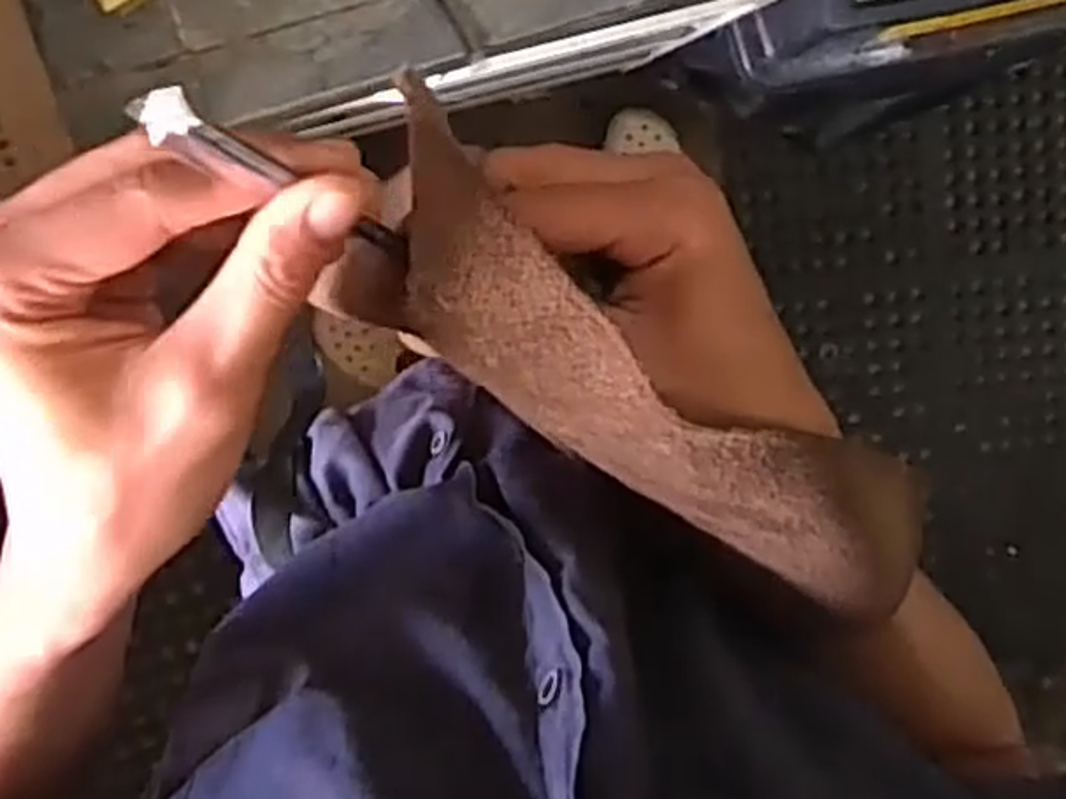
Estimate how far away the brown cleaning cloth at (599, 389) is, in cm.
34.0
